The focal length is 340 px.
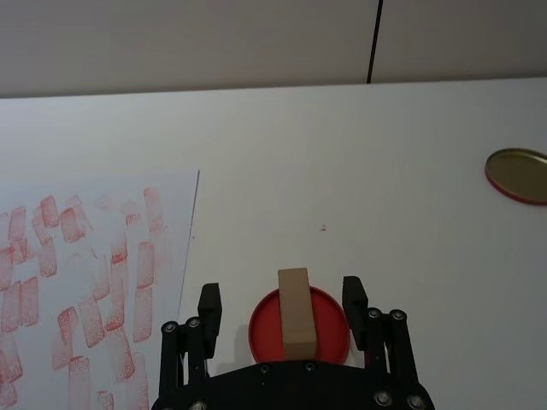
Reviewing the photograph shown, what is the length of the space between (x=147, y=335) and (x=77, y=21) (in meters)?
0.35

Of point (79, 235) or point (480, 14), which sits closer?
point (79, 235)

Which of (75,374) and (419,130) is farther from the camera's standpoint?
(419,130)

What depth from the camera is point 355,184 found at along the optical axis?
1.019 feet

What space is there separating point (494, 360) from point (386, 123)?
236 millimetres

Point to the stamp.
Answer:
(295, 312)

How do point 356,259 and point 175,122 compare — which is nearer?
point 356,259

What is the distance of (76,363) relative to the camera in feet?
0.74

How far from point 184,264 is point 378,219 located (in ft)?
0.54

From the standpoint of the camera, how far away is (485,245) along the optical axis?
26.5cm

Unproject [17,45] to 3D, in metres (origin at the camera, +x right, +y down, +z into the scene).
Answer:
(-0.302, -0.188, 0.394)

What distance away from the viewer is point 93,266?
0.27 metres

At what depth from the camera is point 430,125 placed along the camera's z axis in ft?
1.15

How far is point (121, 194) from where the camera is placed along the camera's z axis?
1.050ft

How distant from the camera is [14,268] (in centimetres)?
27.6

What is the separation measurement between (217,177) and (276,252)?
10.2cm

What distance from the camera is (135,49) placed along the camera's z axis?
390 mm

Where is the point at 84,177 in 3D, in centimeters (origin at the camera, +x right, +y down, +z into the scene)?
(-19.1, -2.8, 33.7)
